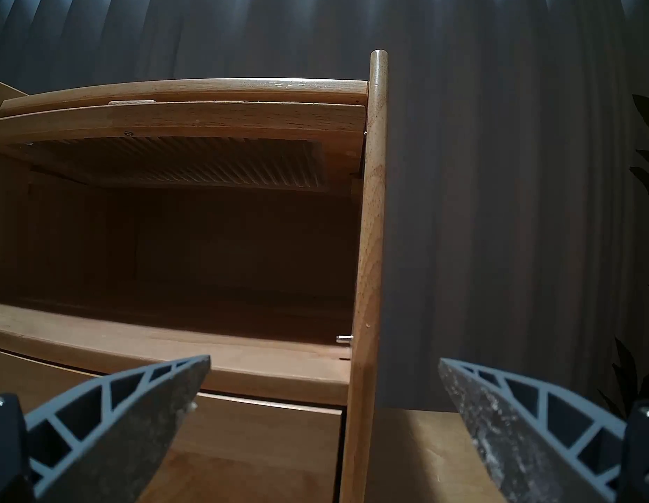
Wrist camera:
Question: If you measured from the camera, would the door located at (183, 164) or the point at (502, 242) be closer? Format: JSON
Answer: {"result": "door located at (183, 164)"}

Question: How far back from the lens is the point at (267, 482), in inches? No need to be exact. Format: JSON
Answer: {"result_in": 7}

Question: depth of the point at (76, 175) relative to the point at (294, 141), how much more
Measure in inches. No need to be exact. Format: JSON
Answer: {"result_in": 6}

